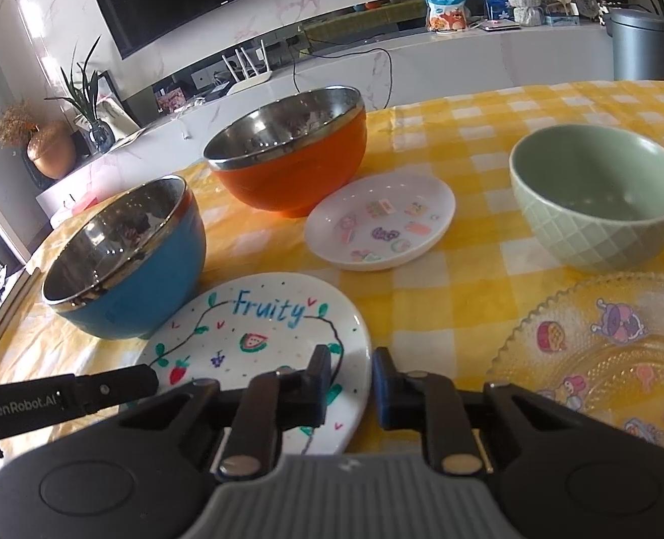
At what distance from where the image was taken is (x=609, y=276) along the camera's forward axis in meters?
0.145

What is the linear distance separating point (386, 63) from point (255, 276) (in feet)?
4.340

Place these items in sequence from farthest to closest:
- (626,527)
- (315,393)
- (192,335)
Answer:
(192,335)
(315,393)
(626,527)

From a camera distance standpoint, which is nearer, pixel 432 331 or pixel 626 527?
pixel 626 527

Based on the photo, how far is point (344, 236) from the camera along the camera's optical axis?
25.2cm

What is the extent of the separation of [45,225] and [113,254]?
8.504 feet

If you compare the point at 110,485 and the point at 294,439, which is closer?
the point at 110,485

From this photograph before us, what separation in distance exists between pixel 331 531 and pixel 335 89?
31.5 cm

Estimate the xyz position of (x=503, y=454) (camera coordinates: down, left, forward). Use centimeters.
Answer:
(3.7, -3.4, 6.4)

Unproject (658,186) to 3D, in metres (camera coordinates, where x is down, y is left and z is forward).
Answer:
(-0.045, -0.176, 0.143)

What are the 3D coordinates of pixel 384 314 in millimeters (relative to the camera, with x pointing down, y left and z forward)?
(24, -28, 198)

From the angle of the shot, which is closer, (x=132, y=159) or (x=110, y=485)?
(x=110, y=485)

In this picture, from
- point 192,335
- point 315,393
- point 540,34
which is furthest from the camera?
point 540,34

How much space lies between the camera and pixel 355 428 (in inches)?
5.68

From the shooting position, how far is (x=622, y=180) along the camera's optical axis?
0.554 ft

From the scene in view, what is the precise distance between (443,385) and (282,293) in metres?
0.146

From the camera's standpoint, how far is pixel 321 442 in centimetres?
14.4

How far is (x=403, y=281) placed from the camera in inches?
8.28

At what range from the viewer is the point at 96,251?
0.850ft

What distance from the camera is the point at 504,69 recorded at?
1.201 meters

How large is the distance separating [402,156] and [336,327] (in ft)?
0.646

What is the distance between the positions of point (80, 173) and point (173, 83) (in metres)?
0.735

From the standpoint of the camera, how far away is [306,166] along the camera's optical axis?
0.244 m
